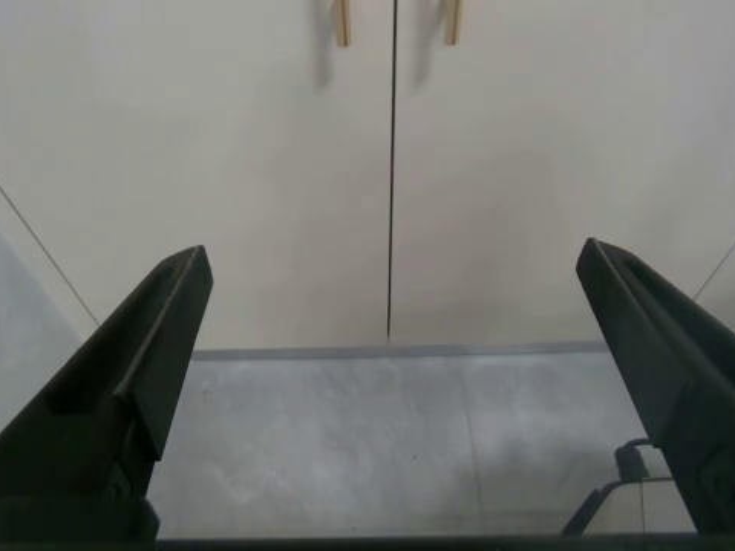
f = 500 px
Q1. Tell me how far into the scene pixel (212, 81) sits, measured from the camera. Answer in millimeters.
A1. About 388 mm from the camera.

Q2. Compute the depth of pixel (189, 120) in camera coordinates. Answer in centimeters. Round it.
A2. Maybe 41 cm.

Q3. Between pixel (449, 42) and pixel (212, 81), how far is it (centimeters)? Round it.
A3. 18 cm

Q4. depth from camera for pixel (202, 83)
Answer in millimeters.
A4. Roughly 388 mm.

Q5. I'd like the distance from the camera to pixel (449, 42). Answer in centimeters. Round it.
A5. Roughly 37 cm from the viewpoint.

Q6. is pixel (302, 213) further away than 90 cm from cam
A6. no

